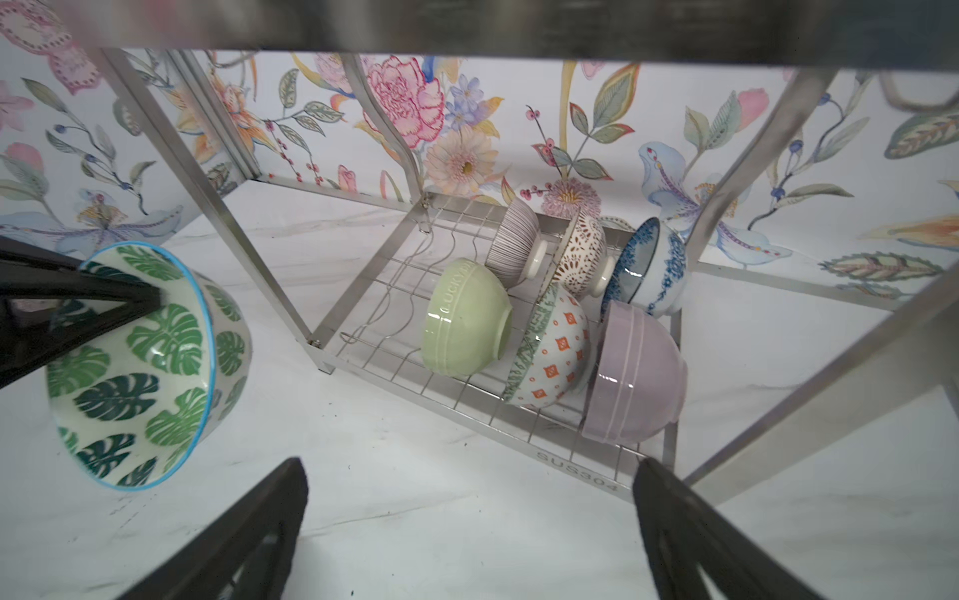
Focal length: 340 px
Q: Would a gripper nudging the grey-green patterned bowl at pixel <145, 388> straight to the image's closest side edge push it left or right?
A: Left.
Q: When the grey-green patterned bowl at pixel <145, 388> is dragged toward the photo's centre, which side of it leads, right or left?
A: Right.
